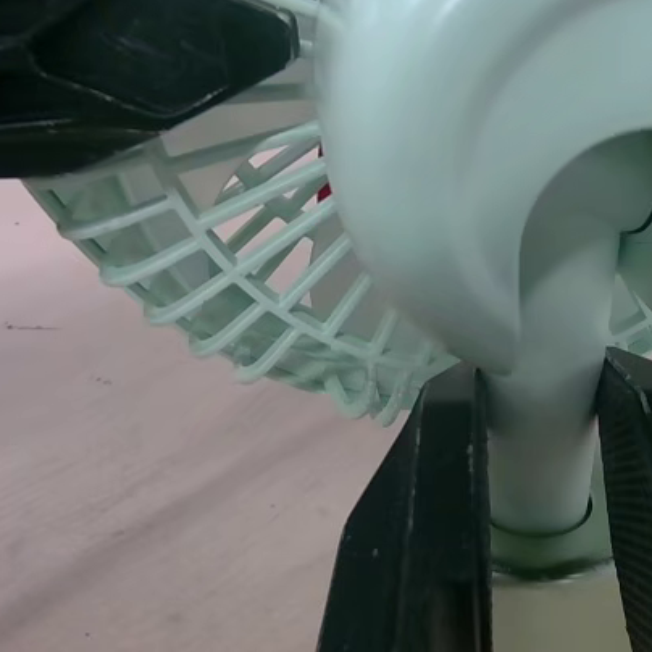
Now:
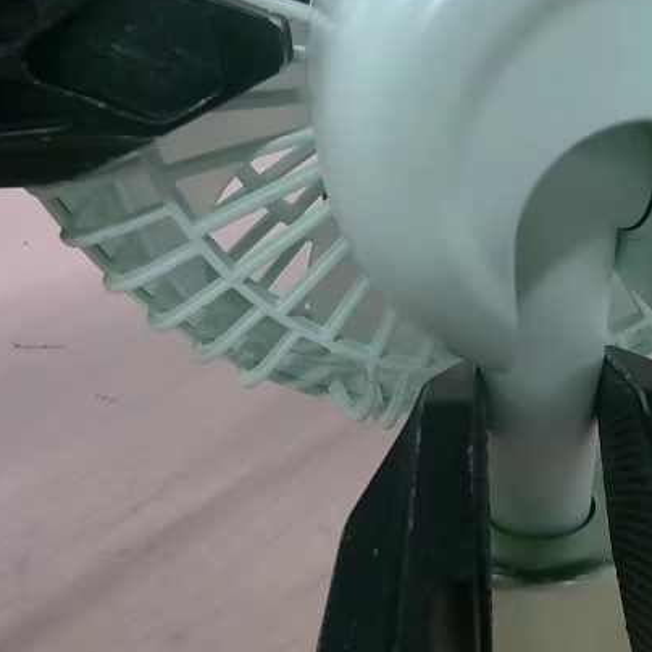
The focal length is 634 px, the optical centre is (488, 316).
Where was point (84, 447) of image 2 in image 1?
[79, 430]
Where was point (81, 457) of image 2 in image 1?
[76, 439]
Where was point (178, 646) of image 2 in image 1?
[175, 626]
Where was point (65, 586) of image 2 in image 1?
[61, 567]
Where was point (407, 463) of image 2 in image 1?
on the gripper
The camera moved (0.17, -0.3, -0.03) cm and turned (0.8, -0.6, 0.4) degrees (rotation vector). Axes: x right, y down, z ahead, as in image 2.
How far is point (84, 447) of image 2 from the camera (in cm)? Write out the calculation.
Same point in image 1: (79, 430)
Lens distortion: small
Corrected for the turn = (79, 430) rotated by (-0.8, 0.6, -0.4) degrees = (88, 441)
Shift in y = 441 − 447 = -6 px, too small to triangulate
Depth by eye ≈ 25.0 cm
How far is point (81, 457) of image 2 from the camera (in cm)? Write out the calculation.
Same point in image 1: (76, 439)
Lens distortion: small
Corrected for the turn = (76, 439) rotated by (-0.8, 0.6, -0.4) degrees = (85, 450)
Shift in y = 450 − 457 = -7 px, too small to triangulate
Depth by eye ≈ 24.7 cm
